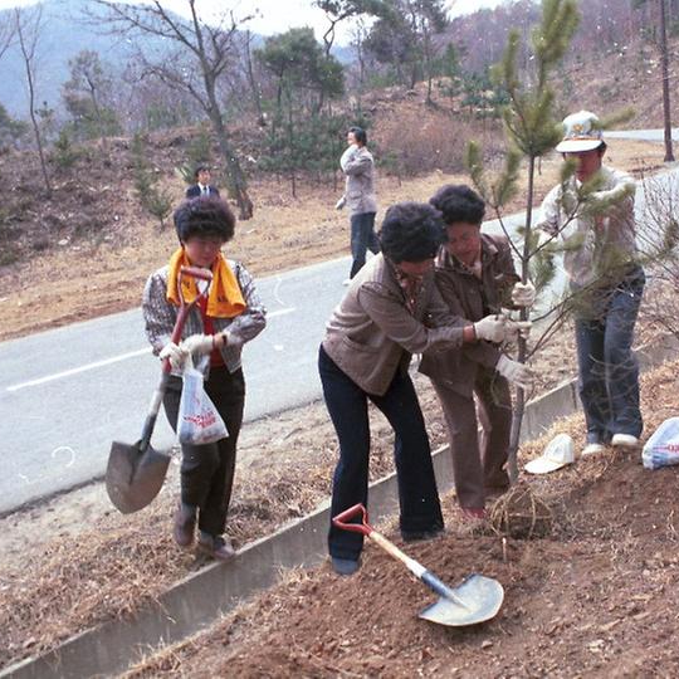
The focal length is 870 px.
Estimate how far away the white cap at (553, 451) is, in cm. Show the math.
Opposite edges: (529, 473), (569, 435)
Actual span ≈ 27.5 cm
Span in the image = √((569 − 529)² + (473 − 435)²) = 55 px
Depth = focal length × actual span / span in the image = 870 × 27.5 / 55 = 435.0 cm
